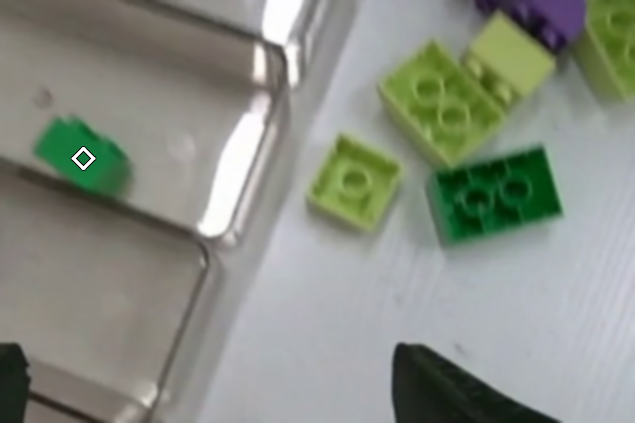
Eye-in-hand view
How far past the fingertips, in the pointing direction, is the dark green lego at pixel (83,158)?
152 millimetres
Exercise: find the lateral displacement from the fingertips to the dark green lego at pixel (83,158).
56 millimetres to the left
